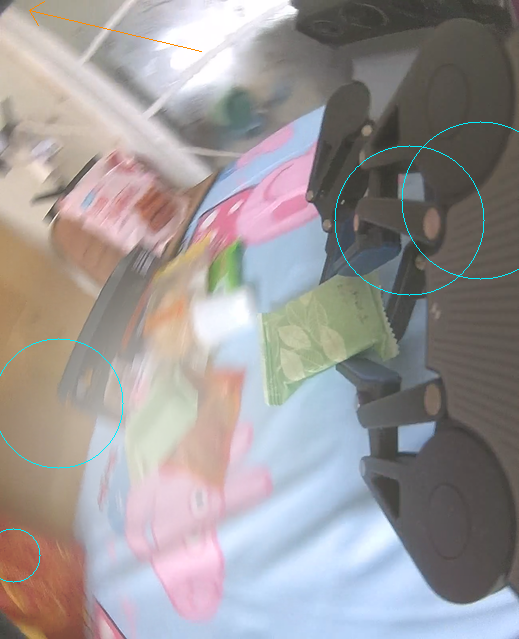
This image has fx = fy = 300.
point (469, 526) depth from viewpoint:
4 centimetres
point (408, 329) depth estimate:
15 centimetres
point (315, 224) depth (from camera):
25 centimetres
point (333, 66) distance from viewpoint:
48 centimetres
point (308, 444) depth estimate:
15 centimetres
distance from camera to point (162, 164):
69 centimetres
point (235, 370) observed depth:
21 centimetres
